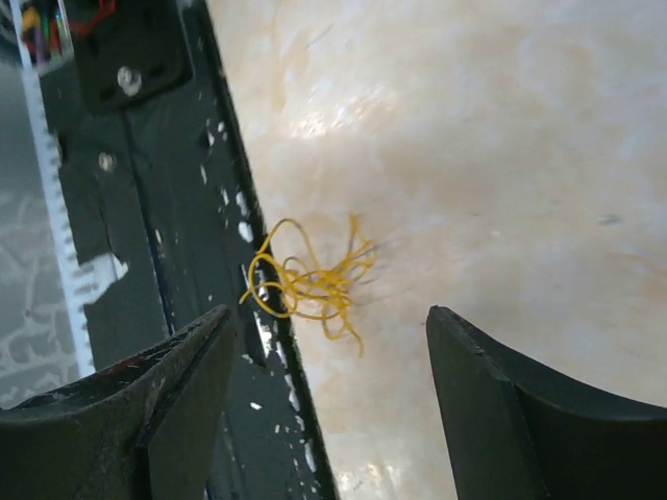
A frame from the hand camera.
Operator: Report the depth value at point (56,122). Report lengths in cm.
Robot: 29
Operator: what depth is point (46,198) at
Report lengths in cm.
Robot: 29
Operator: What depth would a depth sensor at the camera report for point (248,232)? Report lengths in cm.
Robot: 25
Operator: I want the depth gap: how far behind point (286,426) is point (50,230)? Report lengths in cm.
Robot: 5
